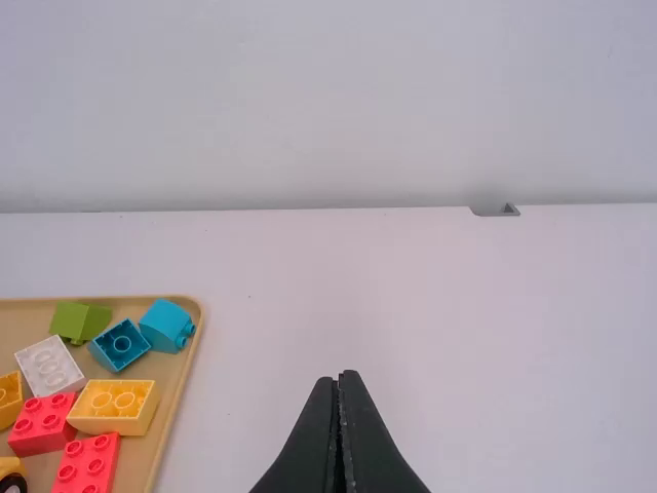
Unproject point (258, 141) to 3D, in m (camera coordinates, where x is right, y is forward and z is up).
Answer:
(-0.107, 0.539, 0.147)

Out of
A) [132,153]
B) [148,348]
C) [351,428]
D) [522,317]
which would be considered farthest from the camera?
[132,153]

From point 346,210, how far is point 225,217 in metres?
0.166

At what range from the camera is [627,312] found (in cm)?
39.1

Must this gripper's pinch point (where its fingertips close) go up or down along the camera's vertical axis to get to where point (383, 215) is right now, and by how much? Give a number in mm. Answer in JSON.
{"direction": "up", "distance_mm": 83}

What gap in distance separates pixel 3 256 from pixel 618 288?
689mm

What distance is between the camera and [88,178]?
55.8 centimetres

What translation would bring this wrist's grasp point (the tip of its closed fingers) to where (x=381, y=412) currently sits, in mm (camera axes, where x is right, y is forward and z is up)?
(32, 203, -86)

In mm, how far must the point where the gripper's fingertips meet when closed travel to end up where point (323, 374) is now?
241

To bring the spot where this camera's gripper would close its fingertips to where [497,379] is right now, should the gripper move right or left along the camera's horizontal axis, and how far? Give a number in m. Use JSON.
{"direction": "right", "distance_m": 0.129}

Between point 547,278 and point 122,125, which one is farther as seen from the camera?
point 122,125

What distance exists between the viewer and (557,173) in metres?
0.578

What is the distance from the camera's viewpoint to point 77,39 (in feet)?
1.527

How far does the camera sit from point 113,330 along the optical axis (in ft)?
1.066

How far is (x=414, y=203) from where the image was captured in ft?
1.957

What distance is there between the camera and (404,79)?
50.3cm

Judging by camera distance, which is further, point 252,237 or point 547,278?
point 252,237

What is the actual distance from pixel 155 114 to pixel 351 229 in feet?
0.964

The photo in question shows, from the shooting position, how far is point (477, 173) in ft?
1.884

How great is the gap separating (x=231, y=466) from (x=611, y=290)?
0.404 metres

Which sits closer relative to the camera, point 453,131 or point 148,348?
point 148,348

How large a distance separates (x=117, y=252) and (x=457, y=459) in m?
0.420

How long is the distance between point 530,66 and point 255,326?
1.501 feet

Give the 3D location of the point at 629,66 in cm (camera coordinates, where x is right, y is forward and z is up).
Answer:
(37.1, 50.3, 23.3)

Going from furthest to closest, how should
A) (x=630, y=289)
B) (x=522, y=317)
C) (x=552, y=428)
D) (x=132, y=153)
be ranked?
(x=132, y=153) > (x=630, y=289) > (x=522, y=317) > (x=552, y=428)

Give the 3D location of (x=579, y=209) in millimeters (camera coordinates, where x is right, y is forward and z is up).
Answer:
(348, 572, 59)

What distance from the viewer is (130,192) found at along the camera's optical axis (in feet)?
1.876
